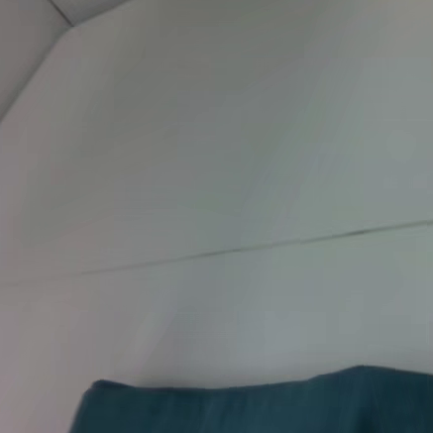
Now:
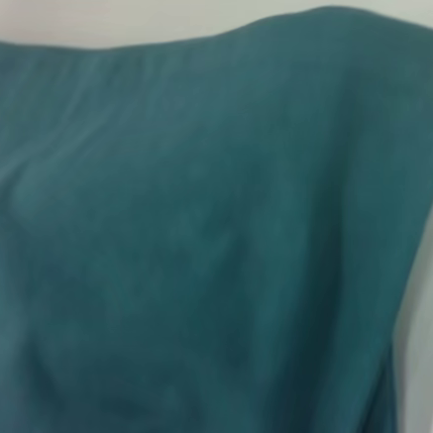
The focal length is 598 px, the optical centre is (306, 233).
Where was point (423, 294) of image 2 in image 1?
out of view
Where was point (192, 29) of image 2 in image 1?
[287, 347]
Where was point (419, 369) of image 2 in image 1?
out of view
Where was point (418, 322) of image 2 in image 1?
out of view
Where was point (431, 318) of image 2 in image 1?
out of view
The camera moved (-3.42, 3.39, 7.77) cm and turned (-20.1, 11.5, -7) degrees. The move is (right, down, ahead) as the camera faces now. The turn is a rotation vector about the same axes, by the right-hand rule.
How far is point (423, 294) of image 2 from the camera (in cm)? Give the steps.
Match in image 1: out of view, so can't triangulate
Depth ≈ 22.6 cm
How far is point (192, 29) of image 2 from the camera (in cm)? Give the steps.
Match in image 1: (287, 347)
Lens distortion: small
Corrected for the turn = (287, 347) rotated by (20.1, -11.5, 7) degrees = (163, 124)
Shift in y = 124 - 29 = 95 px
Pixels from centre = 124 - 233 = -109 px
Depth = (focal length · move down - pixels from centre · move ahead) / shift = (598 · 3.39 - (-109) · 7.77) / 95 = (2027.22 - (-846.93)) / 95 = 2874.15 / 95 = 30.3 cm
